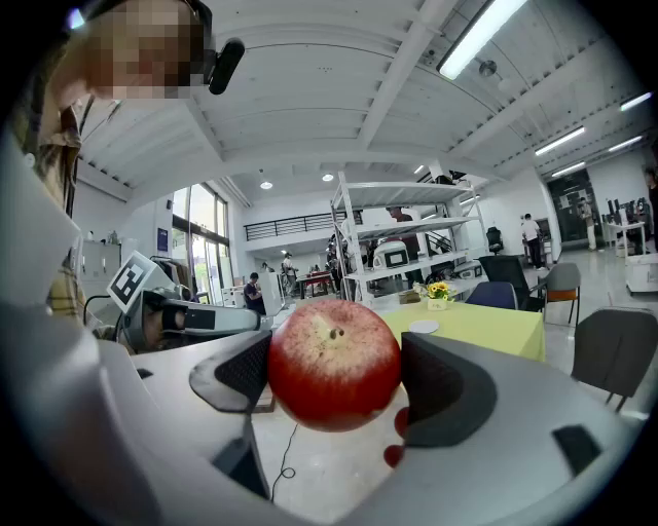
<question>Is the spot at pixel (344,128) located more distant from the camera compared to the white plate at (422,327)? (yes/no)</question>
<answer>yes</answer>
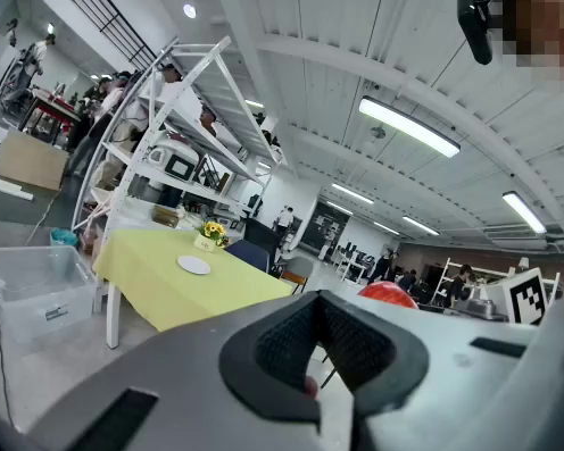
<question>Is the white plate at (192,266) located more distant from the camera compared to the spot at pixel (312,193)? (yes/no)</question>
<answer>no</answer>
